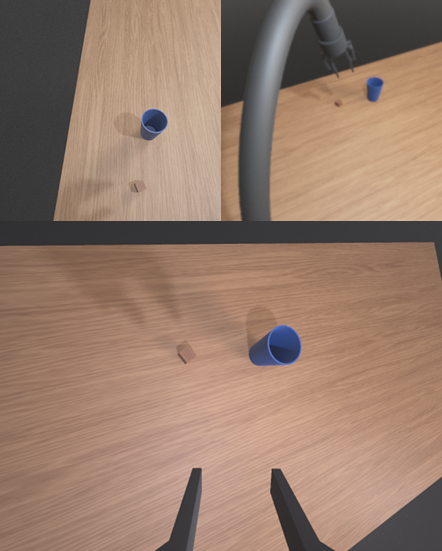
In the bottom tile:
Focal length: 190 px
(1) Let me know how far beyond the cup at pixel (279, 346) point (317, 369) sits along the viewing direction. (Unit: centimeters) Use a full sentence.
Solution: With the cup at pixel (279, 346) set to zero depth, point (317, 369) sits at 9.3 cm.
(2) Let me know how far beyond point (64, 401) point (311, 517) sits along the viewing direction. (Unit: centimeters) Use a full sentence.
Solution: With point (64, 401) set to zero depth, point (311, 517) sits at 15.9 cm.
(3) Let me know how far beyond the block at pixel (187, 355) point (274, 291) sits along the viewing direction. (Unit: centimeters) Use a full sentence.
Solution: With the block at pixel (187, 355) set to zero depth, point (274, 291) sits at 10.3 cm.
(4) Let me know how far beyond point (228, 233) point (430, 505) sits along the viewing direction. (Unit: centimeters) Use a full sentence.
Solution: With point (228, 233) set to zero depth, point (430, 505) sits at 57.9 cm.
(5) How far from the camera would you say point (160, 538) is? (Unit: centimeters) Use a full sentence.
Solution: From the viewpoint of this photo, point (160, 538) is 38.6 cm away.
